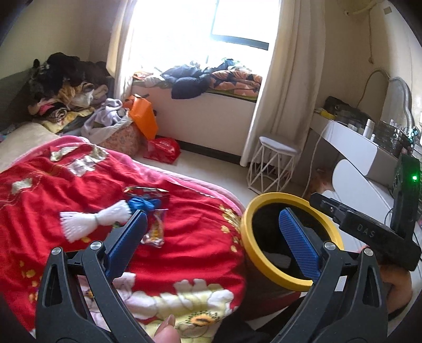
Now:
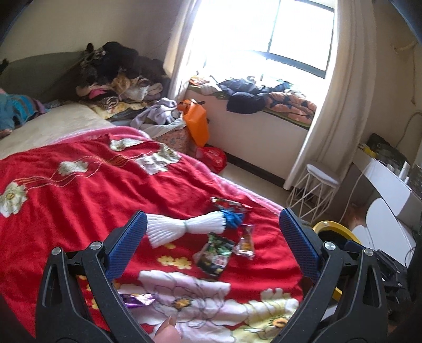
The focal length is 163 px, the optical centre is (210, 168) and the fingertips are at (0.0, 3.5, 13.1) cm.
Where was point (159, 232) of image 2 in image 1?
[72, 228]
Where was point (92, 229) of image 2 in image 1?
[30, 234]
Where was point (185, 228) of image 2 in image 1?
[95, 221]
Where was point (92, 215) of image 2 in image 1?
[31, 223]
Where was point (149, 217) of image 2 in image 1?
[65, 215]
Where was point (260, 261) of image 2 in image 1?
[176, 249]
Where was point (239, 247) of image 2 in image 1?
[148, 235]
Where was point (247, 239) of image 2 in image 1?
[157, 225]
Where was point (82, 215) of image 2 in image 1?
[25, 224]
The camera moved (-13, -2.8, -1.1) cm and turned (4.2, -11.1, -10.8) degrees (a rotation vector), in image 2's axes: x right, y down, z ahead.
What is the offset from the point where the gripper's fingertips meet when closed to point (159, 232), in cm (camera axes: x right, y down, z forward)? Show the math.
Same point in image 1: (72, 228)
Lens distortion: too large to triangulate
Depth ≈ 23.7 cm
Right of the camera ≈ -8.2 cm
Down from the camera ≈ 10.4 cm
From the fingertips = (right, down, depth) − fingertips = (-8.2, 10.4, 23.7) − (0.0, 3.5, 13.1) = (-8.2, 6.9, 10.6) cm
Between the fingers? no
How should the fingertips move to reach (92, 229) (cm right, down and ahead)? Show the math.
Same point in image 1: (30, 234)
Lens distortion: significant, but it mostly cancels in the depth
Without the rotation = (30, 234) rotated by (-4.2, 11.1, 10.8) degrees = (77, 208)
Disparity in y = 208 − 229 = -21 px
Pixels from centre = 208 − 168 = 40 px
Depth = (focal length × move down − pixels from centre × move ahead) ÷ disparity = (163 × (-2.8) − 40 × (-1.1)) ÷ (-21) = (-456.4 − (-44)) ÷ (-21) = -412.4 ÷ (-21) = 19.6 cm
Right of the camera ≈ -19.0 cm
Down from the camera ≈ 9.9 cm
From the fingertips = (right, down, depth) − fingertips = (-19.0, 9.9, 19.6) − (0.0, 3.5, 13.1) = (-19.0, 6.4, 6.5) cm
Between the fingers? no
